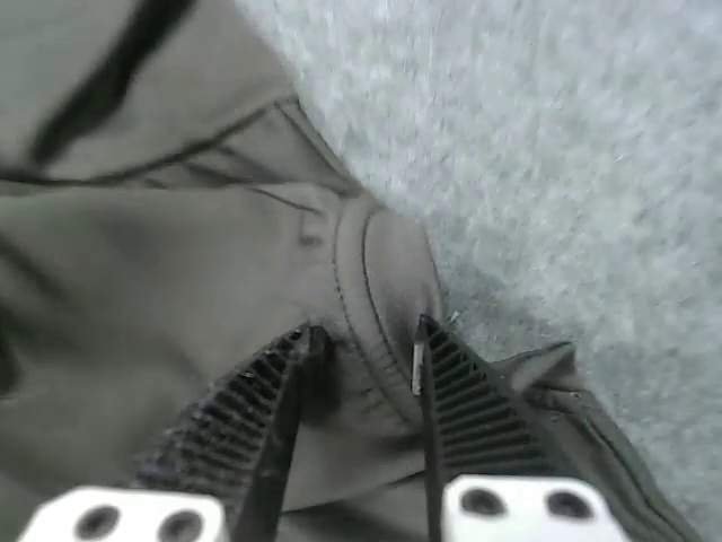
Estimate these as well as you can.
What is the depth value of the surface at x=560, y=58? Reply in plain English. Measured from the camera, the surface at x=560, y=58 is 15.8 centimeters away.
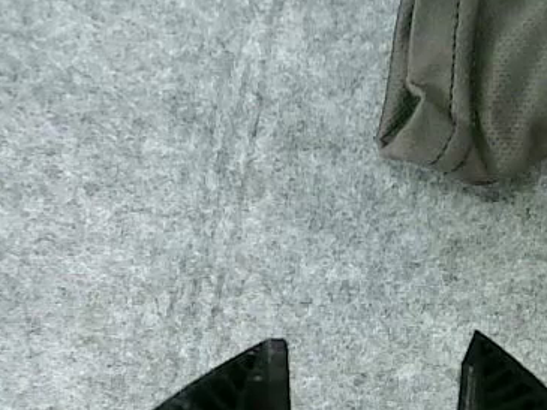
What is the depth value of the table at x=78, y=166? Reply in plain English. Measured from the camera, the table at x=78, y=166 is 20.1 centimeters away.
